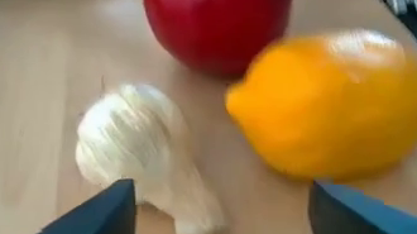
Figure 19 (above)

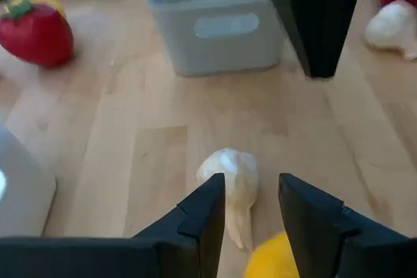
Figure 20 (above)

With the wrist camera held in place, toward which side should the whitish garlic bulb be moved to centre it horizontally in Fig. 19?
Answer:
right
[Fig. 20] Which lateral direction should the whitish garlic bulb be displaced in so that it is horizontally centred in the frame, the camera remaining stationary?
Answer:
left
